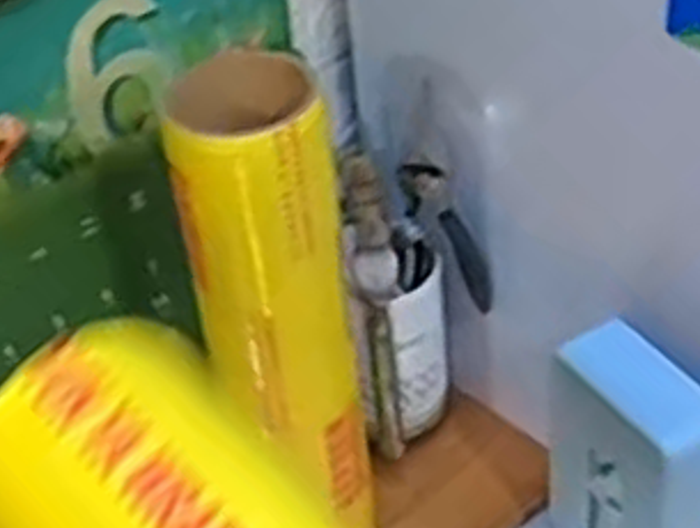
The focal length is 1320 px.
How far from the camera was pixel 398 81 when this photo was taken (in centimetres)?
93.6

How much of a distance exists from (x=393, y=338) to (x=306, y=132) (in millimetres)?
252

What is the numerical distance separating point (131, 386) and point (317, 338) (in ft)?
1.269

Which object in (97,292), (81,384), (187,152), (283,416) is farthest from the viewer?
(97,292)

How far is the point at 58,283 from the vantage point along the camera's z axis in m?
0.887

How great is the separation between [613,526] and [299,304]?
0.255m

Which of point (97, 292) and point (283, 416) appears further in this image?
point (97, 292)

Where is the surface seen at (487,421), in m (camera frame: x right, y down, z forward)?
(0.108, 0.123, 1.031)

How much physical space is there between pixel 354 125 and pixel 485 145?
150 millimetres

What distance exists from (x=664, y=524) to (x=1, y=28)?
0.489m

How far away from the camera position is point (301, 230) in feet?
2.401

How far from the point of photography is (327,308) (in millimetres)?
775

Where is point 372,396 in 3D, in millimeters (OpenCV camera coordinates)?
(16, 92, 918)

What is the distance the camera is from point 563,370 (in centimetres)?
79.7

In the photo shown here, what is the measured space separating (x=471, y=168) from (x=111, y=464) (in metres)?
0.526

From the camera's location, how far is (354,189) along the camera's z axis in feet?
3.107

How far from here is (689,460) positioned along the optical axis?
0.746 metres

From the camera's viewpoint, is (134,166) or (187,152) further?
(134,166)

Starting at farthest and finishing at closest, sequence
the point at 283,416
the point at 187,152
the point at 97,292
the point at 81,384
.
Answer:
the point at 97,292, the point at 283,416, the point at 187,152, the point at 81,384

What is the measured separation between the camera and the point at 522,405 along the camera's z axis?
97.3cm

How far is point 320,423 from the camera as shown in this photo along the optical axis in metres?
0.835

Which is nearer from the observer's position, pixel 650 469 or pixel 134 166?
pixel 650 469

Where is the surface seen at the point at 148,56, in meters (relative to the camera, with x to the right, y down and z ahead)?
(-0.129, -0.132, 0.848)
